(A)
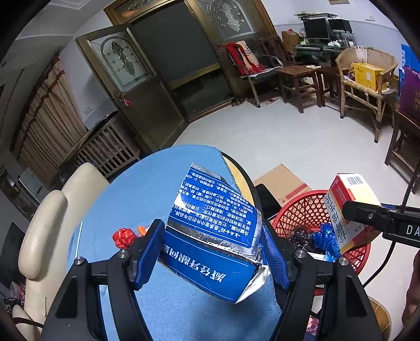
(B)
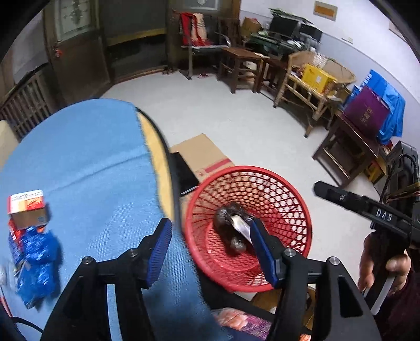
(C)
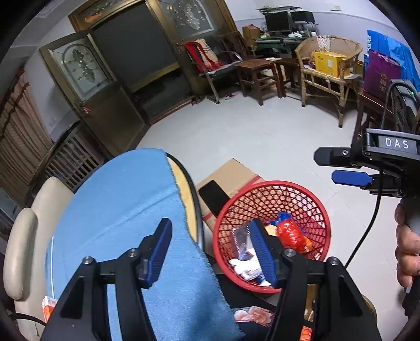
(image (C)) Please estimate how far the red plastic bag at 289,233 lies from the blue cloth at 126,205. 0.44 m.
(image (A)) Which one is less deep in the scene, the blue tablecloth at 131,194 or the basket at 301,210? The basket.
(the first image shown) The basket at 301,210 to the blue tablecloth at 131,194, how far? 0.61 m.
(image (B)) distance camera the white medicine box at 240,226 0.30 m.
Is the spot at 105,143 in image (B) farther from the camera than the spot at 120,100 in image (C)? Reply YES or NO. NO.
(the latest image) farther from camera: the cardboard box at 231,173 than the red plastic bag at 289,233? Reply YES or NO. YES.
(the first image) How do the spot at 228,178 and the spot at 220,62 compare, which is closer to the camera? The spot at 228,178.
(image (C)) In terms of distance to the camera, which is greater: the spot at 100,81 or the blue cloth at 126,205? The spot at 100,81.
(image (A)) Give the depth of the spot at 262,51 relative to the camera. 1.86 m.
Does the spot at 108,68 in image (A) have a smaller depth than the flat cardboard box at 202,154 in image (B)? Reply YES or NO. NO.
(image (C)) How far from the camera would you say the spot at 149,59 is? 1.91 m.
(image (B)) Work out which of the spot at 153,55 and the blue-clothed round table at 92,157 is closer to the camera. The blue-clothed round table at 92,157.
